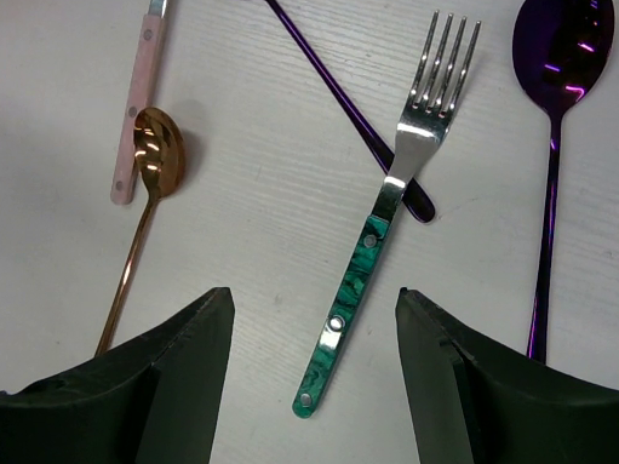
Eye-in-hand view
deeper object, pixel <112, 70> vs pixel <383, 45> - Pixel <112, 70>
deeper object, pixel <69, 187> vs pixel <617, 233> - Pixel <69, 187>
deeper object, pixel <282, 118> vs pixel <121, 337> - Pixel <121, 337>
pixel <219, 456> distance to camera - 28.1 cm
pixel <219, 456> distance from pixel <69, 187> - 19.8 cm
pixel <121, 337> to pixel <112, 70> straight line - 17.0 cm
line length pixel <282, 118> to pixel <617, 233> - 17.1 cm
